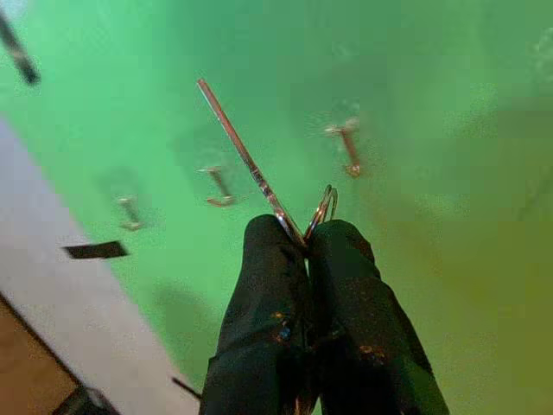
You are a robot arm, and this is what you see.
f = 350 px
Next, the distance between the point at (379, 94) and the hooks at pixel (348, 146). 1.2 inches.
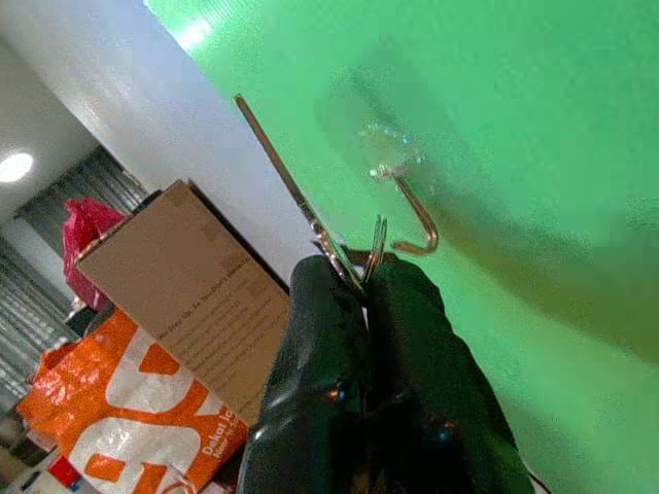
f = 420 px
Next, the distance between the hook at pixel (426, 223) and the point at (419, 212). 0.2 inches.
